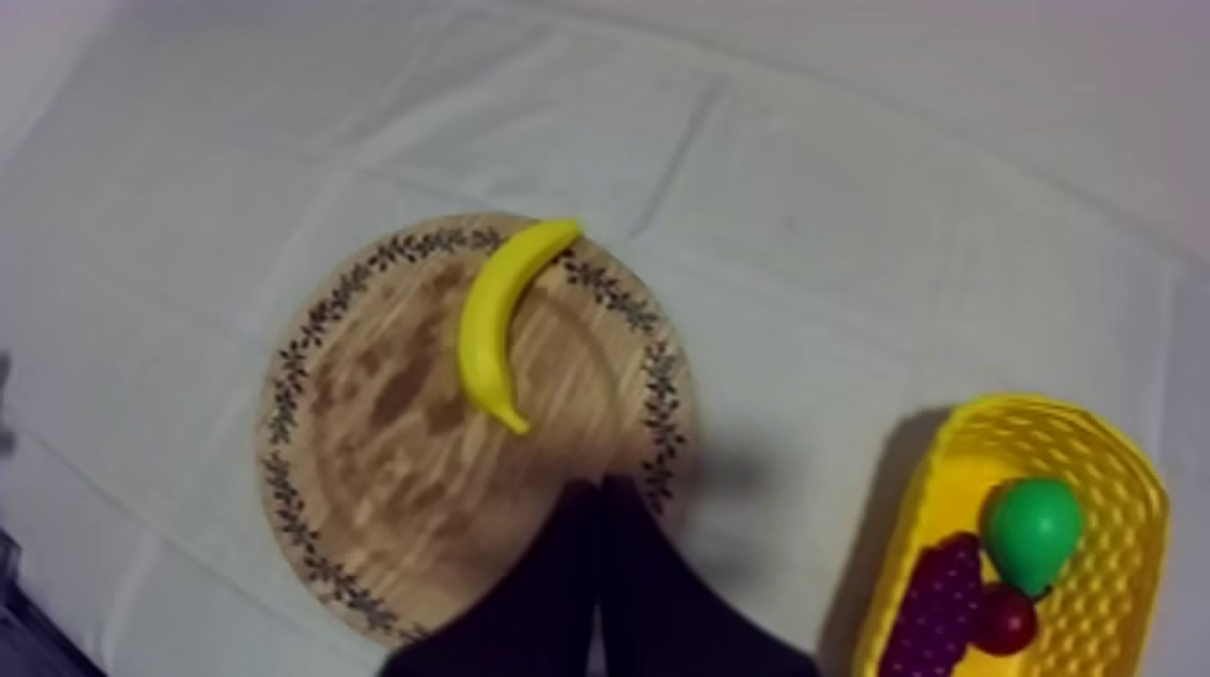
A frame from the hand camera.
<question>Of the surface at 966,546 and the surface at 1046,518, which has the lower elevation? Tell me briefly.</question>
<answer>The surface at 966,546 is lower.</answer>
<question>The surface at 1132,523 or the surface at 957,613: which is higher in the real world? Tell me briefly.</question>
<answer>The surface at 1132,523 is higher.</answer>
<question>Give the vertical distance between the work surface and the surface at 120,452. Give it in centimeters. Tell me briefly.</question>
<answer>It's 0.0 cm up.</answer>
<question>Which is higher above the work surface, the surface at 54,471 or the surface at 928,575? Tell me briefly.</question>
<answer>It's the surface at 928,575.</answer>
